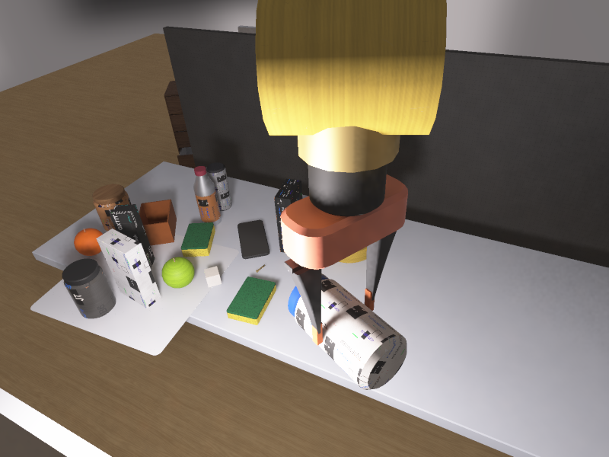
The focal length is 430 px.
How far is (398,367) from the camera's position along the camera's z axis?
45.6 centimetres

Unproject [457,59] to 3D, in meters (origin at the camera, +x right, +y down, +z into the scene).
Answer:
(0.364, -0.404, 1.029)

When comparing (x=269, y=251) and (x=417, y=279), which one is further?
(x=269, y=251)

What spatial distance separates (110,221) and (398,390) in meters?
0.849

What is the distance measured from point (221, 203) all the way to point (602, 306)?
950mm

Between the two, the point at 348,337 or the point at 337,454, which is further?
the point at 337,454

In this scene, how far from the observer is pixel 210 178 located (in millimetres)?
1179

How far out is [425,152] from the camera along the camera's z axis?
120.5 cm

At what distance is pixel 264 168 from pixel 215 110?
0.840 feet

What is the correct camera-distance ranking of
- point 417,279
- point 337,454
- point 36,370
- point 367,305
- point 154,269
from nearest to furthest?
point 367,305 < point 417,279 < point 154,269 < point 337,454 < point 36,370

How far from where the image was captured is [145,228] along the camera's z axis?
110.4cm

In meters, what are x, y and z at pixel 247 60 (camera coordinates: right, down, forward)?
(-0.173, -0.505, 1.296)

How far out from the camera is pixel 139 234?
1.007 meters

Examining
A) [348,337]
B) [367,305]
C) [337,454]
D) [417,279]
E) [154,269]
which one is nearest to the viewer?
[348,337]

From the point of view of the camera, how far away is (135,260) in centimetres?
89.1

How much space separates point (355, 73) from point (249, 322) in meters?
0.721

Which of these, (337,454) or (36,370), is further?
(36,370)

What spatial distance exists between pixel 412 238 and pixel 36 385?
1694mm

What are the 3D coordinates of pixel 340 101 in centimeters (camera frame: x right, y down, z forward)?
(2.4, -8.4, 28.4)

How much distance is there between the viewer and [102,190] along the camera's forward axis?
116.1cm

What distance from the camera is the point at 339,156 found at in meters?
0.319

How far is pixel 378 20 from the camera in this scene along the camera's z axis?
0.264m

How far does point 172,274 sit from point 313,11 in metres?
0.796
